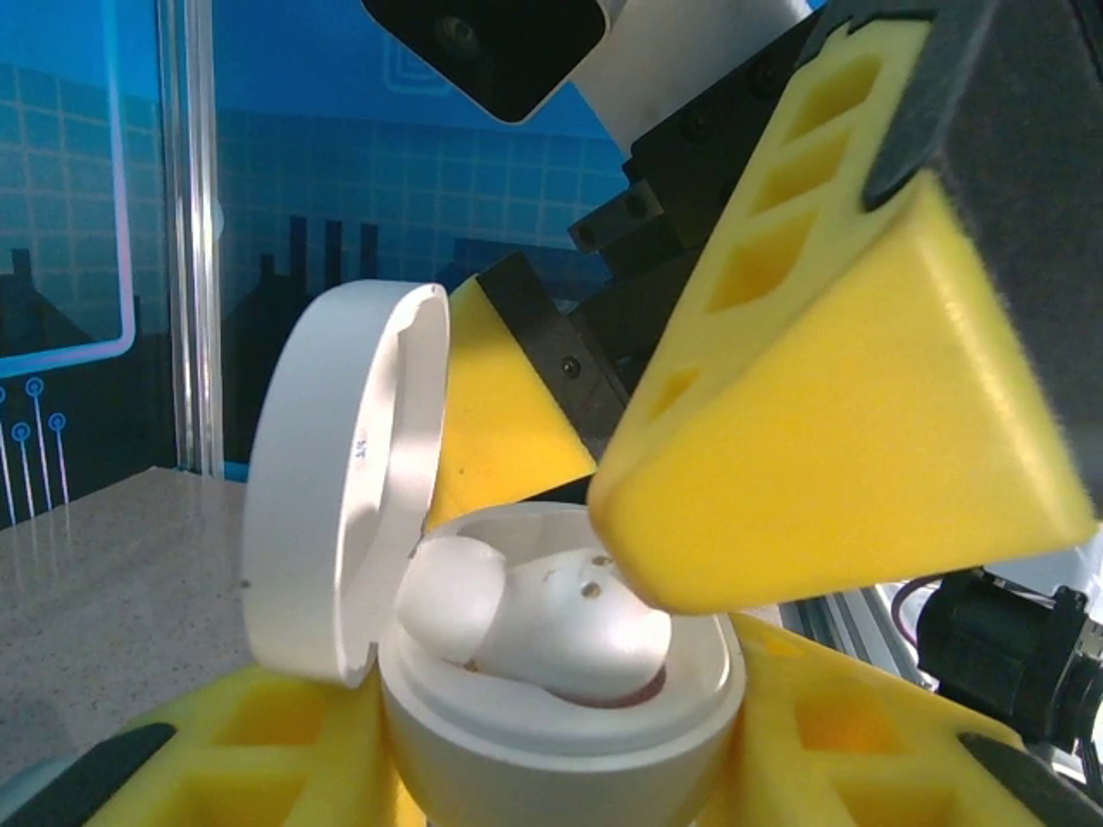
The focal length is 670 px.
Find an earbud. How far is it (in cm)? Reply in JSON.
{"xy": [554, 621], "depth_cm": 7.2}
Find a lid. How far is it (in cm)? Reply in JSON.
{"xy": [347, 447], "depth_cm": 6.3}
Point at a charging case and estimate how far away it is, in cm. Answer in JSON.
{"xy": [492, 750], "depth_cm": 6.6}
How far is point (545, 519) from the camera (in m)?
0.093
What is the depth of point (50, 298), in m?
0.626
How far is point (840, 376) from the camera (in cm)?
5.0
